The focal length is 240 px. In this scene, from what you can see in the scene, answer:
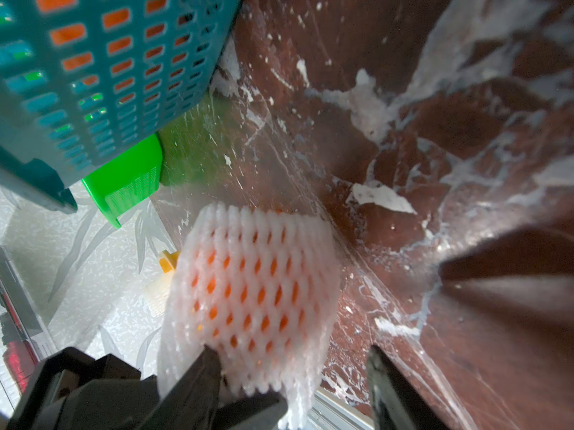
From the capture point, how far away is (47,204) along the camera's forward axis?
0.349 ft

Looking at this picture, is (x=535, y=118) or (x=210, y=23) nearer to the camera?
(x=535, y=118)

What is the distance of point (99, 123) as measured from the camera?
0.353 ft

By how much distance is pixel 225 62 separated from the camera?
0.143m

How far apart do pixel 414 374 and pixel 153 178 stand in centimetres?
40.6

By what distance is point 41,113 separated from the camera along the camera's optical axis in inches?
3.16

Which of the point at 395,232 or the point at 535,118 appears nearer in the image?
the point at 535,118

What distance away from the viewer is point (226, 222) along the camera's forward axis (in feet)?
0.345

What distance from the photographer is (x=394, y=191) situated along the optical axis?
0.092 metres

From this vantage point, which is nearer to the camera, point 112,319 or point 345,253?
point 345,253

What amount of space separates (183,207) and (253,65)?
12.47 inches

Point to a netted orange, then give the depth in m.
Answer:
(259, 294), 0.094 m

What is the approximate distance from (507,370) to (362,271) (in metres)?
0.061

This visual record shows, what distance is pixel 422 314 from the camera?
0.106m

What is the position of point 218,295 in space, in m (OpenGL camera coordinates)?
(-0.026, -0.029, -0.092)

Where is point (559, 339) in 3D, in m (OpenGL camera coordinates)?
(0.080, -0.034, -0.070)

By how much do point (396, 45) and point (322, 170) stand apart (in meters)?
0.055

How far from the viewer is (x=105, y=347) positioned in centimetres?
63.8
